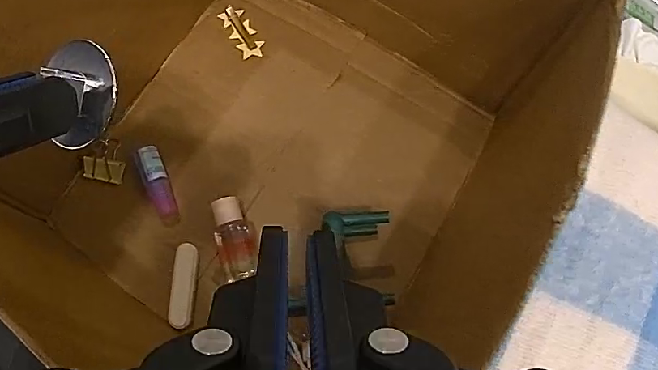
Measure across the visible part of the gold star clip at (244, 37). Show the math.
Real span ≈ 5.4 cm
Edges: (225, 7), (258, 58)
Apparent span = √((258 - 225)² + (58 - 7)²) = 61 px
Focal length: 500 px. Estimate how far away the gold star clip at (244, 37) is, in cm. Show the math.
Depth = focal length × real span / apparent span = 500 × 5.4 / 61 = 44.3 cm
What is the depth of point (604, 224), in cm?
36.8
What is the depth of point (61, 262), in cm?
28.9
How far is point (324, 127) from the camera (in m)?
0.391
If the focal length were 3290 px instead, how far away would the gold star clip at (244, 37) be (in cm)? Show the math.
Depth = focal length × real span / apparent span = 3290 × 5.4 / 61 = 291.2 cm
